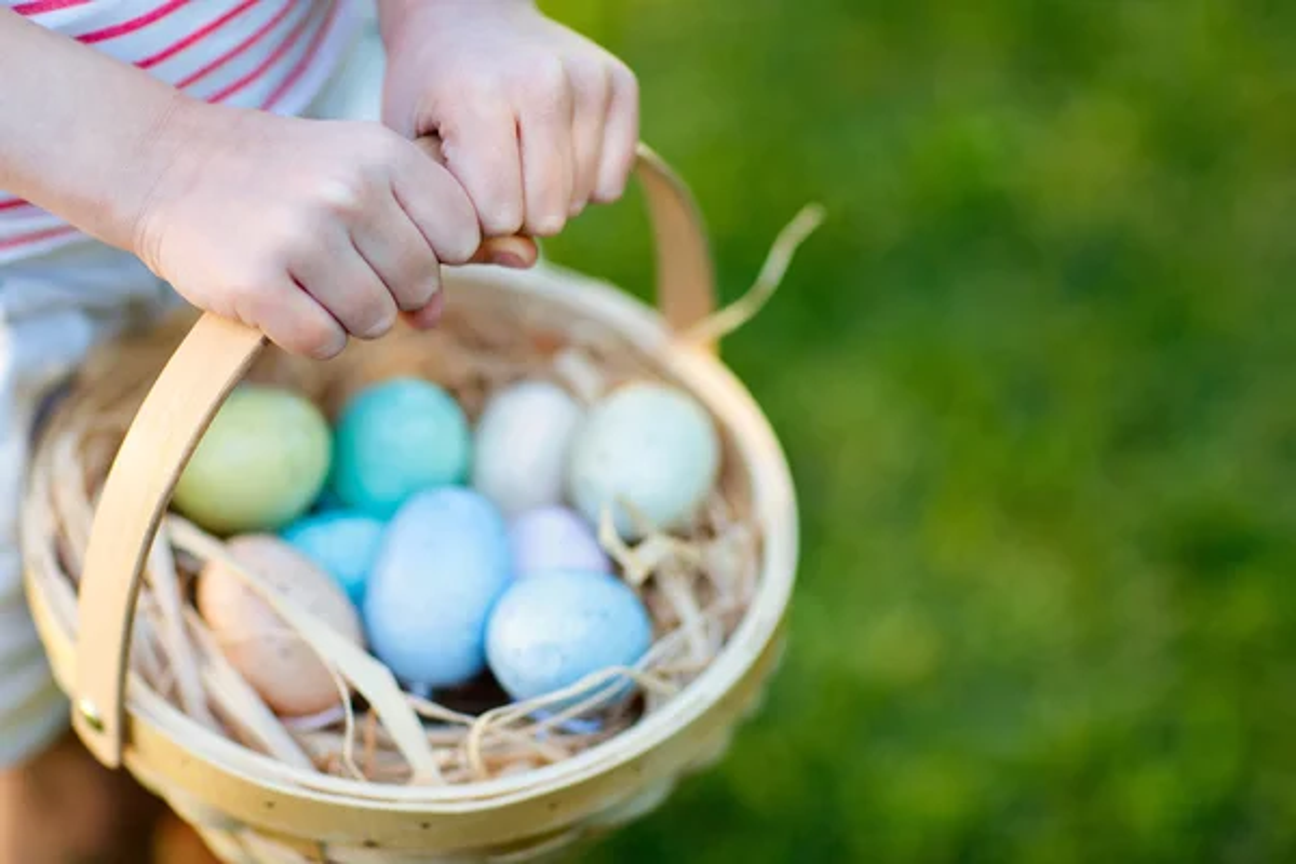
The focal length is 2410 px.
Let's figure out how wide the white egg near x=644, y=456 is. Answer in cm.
I'd say 4.4 centimetres.

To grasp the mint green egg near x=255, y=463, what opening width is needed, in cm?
Just about 4.7 centimetres.

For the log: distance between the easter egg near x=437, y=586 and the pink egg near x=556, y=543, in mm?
About 48 millimetres, straight-line.

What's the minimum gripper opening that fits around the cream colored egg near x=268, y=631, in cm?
That'd be about 3.6 centimetres.

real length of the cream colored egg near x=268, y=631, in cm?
It measures roughly 5.2 centimetres.

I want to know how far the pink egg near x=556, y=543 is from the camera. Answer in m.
Looks like 0.708 metres.

